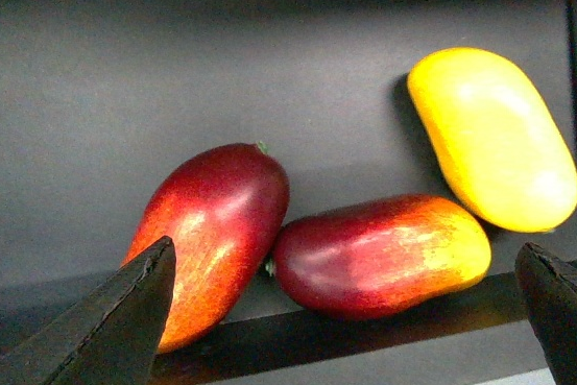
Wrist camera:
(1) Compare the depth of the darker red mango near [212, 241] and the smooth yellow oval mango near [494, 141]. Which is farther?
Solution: the smooth yellow oval mango
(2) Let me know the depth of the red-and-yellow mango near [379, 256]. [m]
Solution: approx. 0.206 metres
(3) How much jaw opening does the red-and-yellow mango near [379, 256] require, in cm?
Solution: approx. 5.8 centimetres
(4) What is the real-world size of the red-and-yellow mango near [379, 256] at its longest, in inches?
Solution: approx. 4.4 inches
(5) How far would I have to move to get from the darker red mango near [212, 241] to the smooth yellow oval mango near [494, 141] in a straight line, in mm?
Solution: approx. 153 millimetres
